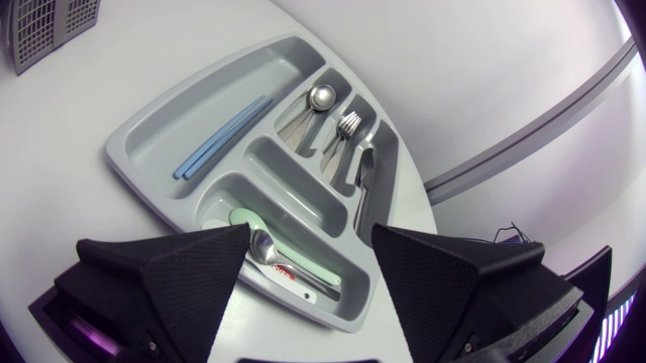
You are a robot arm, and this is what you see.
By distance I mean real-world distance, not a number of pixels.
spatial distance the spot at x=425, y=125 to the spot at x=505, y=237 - 73.6 cm
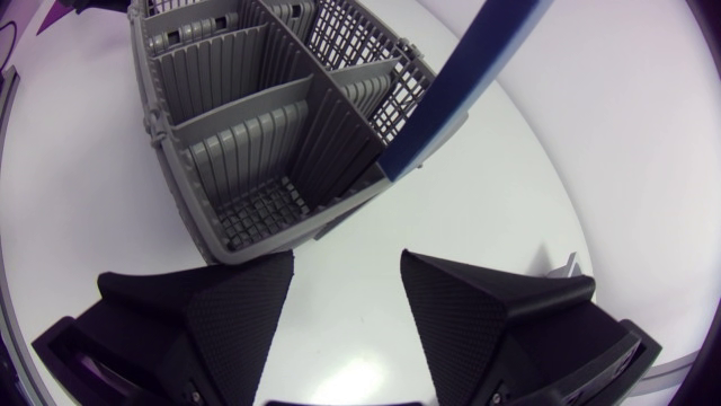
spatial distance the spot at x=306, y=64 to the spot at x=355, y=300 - 17.1 cm
